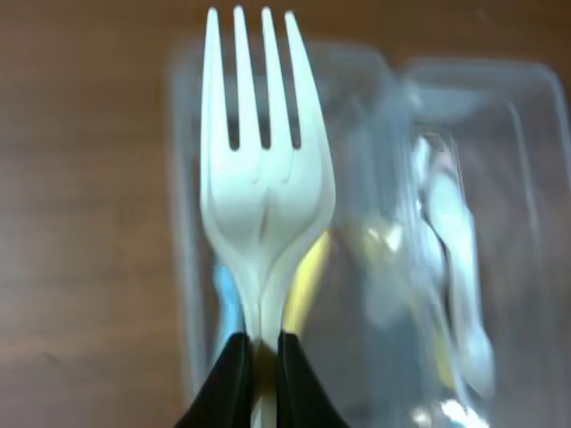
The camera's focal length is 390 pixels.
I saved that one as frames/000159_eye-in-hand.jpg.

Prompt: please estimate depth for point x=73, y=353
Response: 25.7 cm.

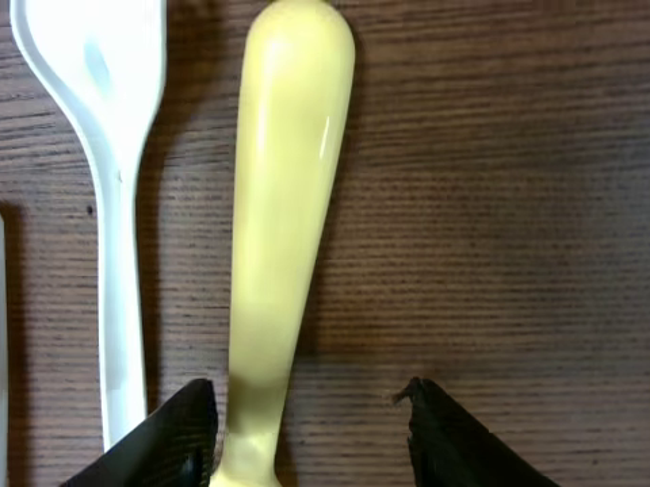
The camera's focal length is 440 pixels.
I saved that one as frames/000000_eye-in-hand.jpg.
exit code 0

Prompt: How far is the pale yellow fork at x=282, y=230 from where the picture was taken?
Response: 9.4 cm.

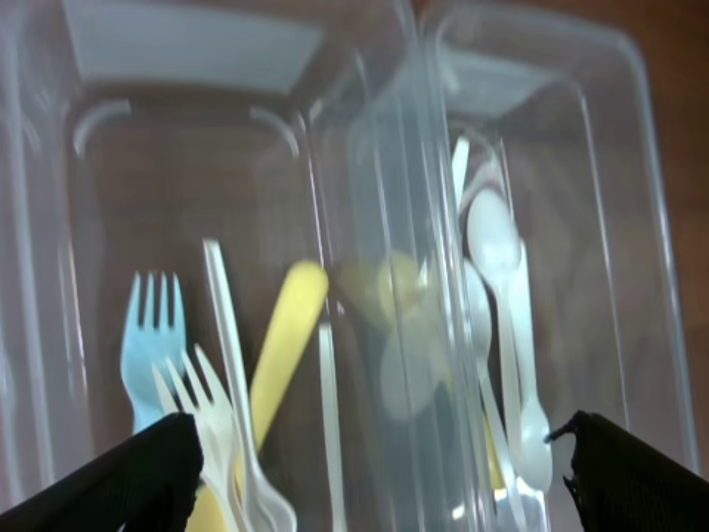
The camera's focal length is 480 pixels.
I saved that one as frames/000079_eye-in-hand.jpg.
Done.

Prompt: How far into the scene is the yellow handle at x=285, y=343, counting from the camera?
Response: 23.9 cm.

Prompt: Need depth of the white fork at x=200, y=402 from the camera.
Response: 22.5 cm.

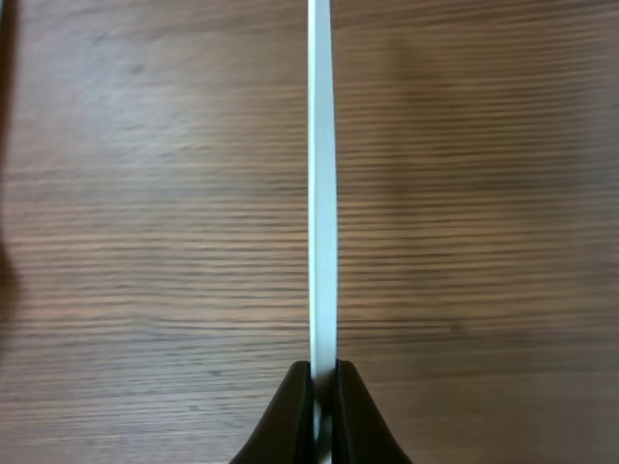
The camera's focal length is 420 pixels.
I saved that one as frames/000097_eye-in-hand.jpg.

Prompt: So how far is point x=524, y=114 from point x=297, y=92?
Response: 7.2 cm.

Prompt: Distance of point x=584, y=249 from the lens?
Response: 13.6 cm.

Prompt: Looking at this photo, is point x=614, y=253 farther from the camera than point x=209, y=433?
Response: No.

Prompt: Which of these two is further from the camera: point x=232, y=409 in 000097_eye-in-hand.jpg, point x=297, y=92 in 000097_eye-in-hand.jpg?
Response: Point x=232, y=409 in 000097_eye-in-hand.jpg.

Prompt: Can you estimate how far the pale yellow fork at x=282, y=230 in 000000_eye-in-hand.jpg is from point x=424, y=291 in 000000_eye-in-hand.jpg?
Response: 3.8 cm.

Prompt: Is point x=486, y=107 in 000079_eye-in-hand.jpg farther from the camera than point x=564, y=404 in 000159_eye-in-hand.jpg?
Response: No.

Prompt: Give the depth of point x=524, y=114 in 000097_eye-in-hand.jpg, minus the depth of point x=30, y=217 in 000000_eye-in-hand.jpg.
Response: 2.8 cm.

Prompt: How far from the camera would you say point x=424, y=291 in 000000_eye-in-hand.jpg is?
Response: 10.5 cm.

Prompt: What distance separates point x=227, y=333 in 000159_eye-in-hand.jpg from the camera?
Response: 28.9 cm.

